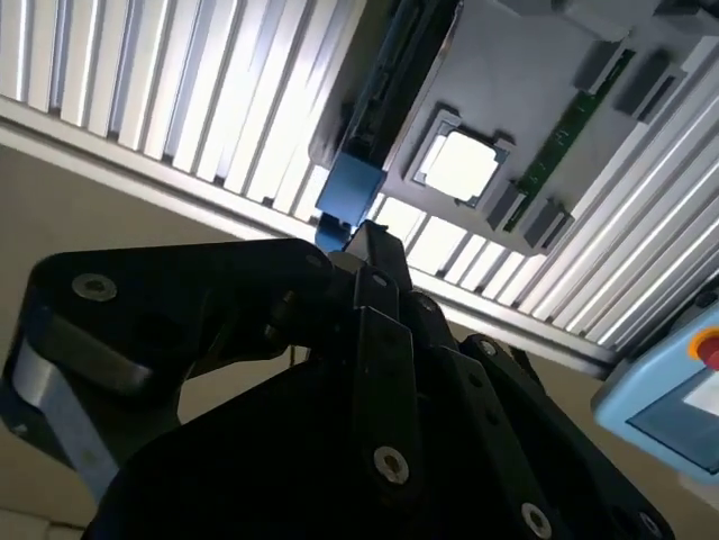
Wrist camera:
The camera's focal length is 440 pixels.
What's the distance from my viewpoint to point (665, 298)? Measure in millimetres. 405 mm
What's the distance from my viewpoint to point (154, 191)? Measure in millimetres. 344 mm
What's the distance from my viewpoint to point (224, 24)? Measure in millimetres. 285 mm
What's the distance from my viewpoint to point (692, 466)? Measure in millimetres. 473 mm
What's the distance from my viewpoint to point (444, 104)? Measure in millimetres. 305 mm
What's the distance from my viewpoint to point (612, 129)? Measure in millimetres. 317 mm
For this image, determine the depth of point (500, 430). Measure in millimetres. 78 mm
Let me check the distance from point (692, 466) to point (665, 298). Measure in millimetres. 210 mm
